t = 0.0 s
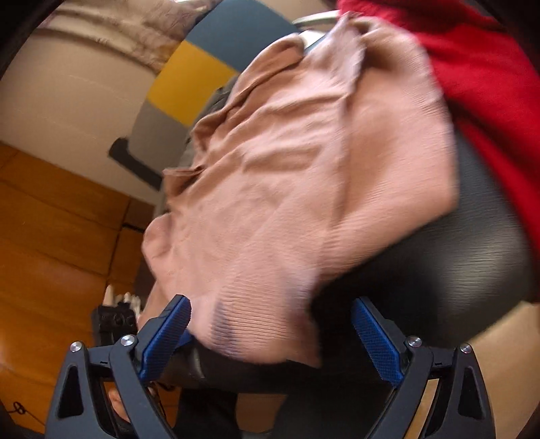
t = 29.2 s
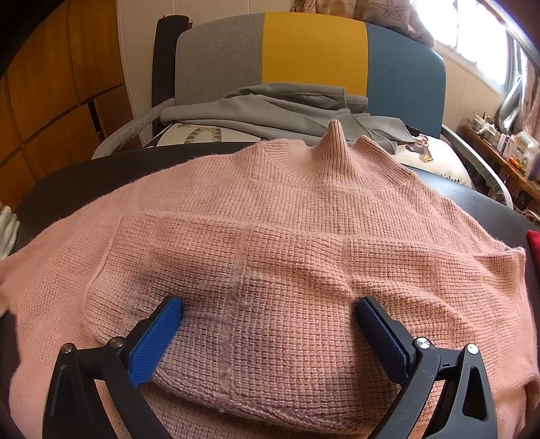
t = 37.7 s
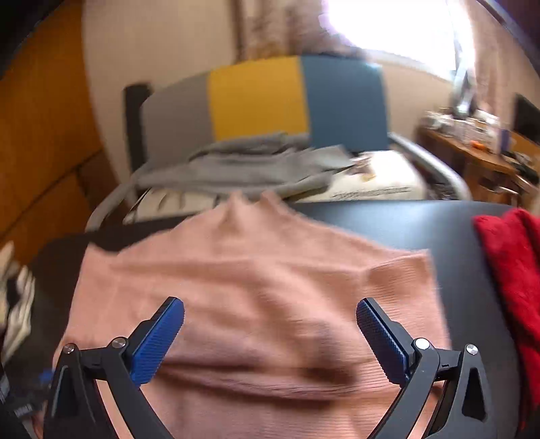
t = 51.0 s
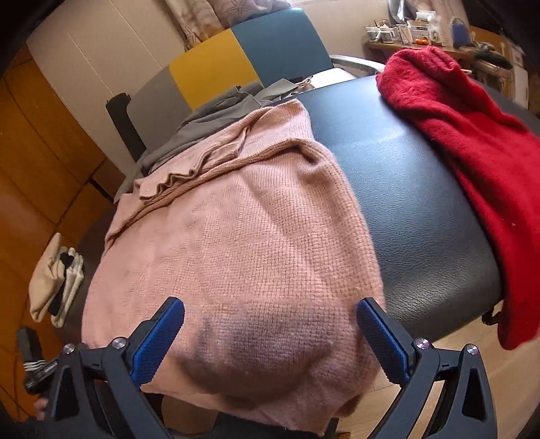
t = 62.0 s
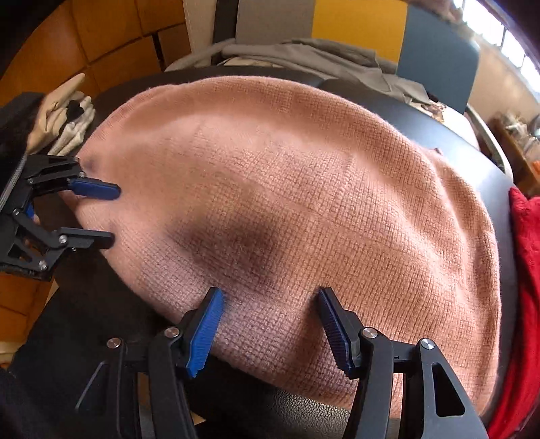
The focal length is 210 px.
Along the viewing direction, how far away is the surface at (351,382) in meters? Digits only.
0.097
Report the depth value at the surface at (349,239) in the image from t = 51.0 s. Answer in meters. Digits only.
0.145
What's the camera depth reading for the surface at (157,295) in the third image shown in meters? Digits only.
0.203
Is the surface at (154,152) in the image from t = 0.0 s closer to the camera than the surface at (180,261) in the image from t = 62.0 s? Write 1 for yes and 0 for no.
0
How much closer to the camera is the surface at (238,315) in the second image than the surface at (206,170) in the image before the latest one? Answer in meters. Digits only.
0.196
